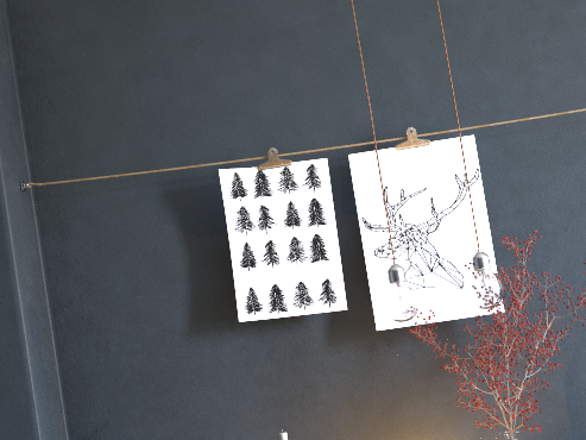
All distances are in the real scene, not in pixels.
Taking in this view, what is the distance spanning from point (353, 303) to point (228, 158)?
28.1 inches

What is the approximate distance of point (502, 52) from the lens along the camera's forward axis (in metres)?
3.94

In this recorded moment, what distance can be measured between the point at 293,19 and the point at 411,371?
1382mm

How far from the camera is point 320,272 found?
379 centimetres

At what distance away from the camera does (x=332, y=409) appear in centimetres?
382

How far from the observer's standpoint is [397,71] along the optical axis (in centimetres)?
396

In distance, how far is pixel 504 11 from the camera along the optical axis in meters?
3.96

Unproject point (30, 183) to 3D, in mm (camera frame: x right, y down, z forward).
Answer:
(-963, -131, 3893)

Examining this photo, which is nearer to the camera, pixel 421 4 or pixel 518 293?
pixel 518 293

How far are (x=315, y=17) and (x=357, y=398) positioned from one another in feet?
4.68

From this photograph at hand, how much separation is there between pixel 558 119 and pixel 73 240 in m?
1.85

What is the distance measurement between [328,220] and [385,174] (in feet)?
0.87

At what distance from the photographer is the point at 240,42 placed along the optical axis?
158 inches

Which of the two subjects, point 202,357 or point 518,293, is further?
point 202,357

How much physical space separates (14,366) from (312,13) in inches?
66.3

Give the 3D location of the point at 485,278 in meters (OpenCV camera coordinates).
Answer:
(0.58, 0.18, 3.17)

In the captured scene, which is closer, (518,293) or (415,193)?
(518,293)

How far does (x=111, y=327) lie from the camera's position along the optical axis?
392cm

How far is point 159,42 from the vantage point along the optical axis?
4.04 meters

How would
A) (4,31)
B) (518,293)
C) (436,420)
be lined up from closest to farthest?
(518,293), (436,420), (4,31)

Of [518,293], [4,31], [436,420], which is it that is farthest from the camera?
[4,31]

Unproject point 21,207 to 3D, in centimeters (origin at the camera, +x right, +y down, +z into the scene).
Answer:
(-99, -4, 386)

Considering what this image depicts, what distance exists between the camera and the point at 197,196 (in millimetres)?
3954
